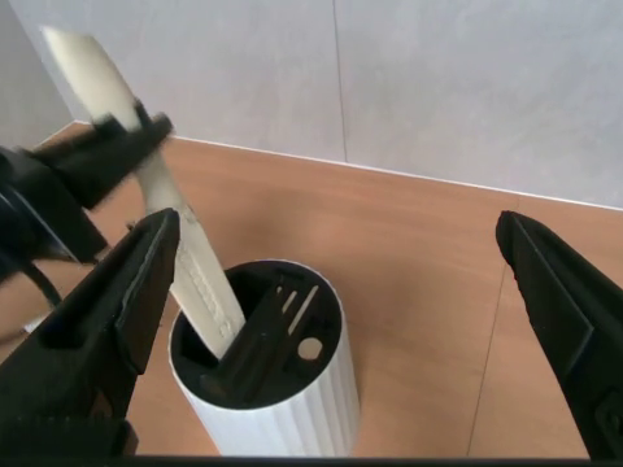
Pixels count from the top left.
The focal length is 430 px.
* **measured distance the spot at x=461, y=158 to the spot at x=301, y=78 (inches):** 12.4
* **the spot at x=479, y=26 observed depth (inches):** 23.2
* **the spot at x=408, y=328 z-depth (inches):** 22.2
